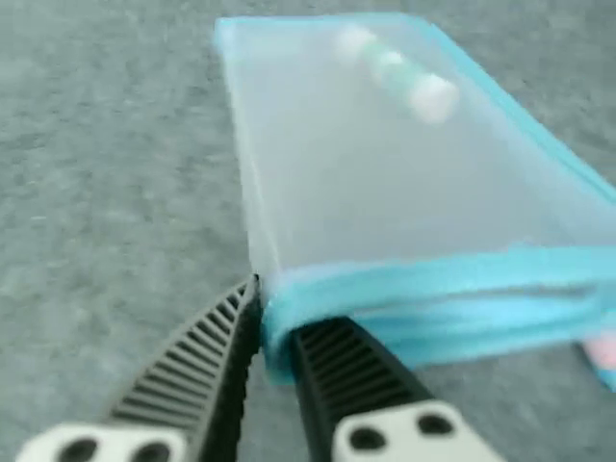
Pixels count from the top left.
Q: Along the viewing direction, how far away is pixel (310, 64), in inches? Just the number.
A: 9.6
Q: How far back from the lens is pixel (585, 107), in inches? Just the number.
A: 8.7
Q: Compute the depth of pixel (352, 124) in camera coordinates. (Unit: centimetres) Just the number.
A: 22.0
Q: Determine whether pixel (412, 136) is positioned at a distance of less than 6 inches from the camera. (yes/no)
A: No.
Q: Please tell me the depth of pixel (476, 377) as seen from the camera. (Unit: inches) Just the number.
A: 7.0
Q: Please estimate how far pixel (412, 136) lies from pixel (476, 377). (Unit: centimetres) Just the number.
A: 11.4
